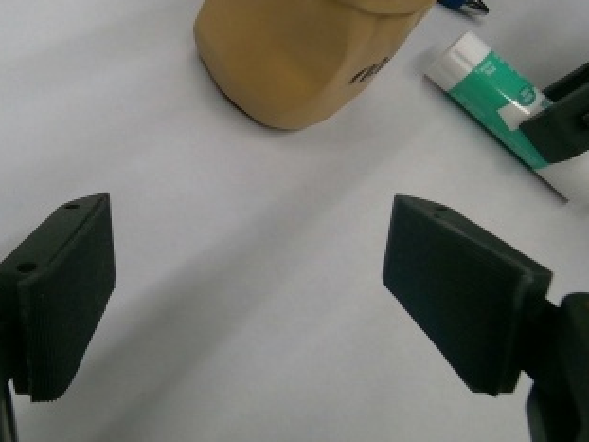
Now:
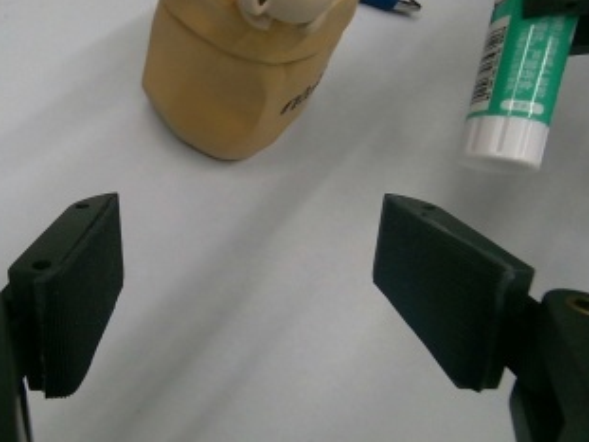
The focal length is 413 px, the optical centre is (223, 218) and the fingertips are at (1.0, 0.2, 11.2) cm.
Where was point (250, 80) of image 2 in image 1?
[335, 29]
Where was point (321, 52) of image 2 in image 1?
[416, 13]
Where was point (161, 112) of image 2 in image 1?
[209, 63]
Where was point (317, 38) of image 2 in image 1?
out of view
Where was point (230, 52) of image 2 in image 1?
out of view
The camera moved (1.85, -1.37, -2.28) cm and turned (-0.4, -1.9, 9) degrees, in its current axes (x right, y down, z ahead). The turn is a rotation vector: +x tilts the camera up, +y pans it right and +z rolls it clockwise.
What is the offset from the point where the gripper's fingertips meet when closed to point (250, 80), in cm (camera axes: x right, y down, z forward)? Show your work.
Same point in image 1: (335, 29)
Lens distortion: small
Without the rotation = (335, 29) rotated by (0.4, 1.9, -9) degrees = (319, 7)
Shift in y = 7 - 80 = -73 px
Pixels from centre = 7 - 218 = -211 px
Depth = (focal length · move down - pixels from centre · move ahead) / shift = (413 · (-1.37) - (-211) · (-2.28)) / (-73) = (-565.81 - 481.08) / (-73) = -1046.89 / (-73) = 14.3 cm
Right of the camera = (x - centre x) · depth / focal length = (250 - 223) · 14.3 / 413 = 0.9 cm
Down from the camera = (y - centre y) · depth / focal length = (80 - 218) · 14.3 / 413 = -4.8 cm
Offset = (right, down, depth) - fingertips = (0.9, -4.8, 14.3) - (1.0, 0.2, 11.2) = (-0.1, -5.0, 3.1) cm
Would the fingertips close on that exact spot? no
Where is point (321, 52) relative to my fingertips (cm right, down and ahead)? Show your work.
Same point in image 1: (416, 13)
Lens distortion: small
Without the rotation = (416, 13) rotated by (0.4, 1.9, -9) degrees = (398, -23)
Shift in x = 398 - 321 = 77 px
Pixels from centre = 398 - 223 = 175 px
Depth = (focal length · move right - pixels from centre · move ahead) / shift = (413 · 1.85 - 175 · (-2.28)) / 77 = (764.05 - (-399)) / 77 = 1163.05 / 77 = 15.1 cm
Right of the camera = (x - centre x) · depth / focal length = (321 - 223) · 15.1 / 413 = 3.6 cm
Down from the camera = (y - centre y) · depth / focal length = (52 - 218) · 15.1 / 413 = -6.1 cm
Offset = (right, down, depth) - fingertips = (3.6, -6.1, 15.1) - (1.0, 0.2, 11.2) = (2.6, -6.3, 3.9) cm
Would the fingertips close on that exact spot? no
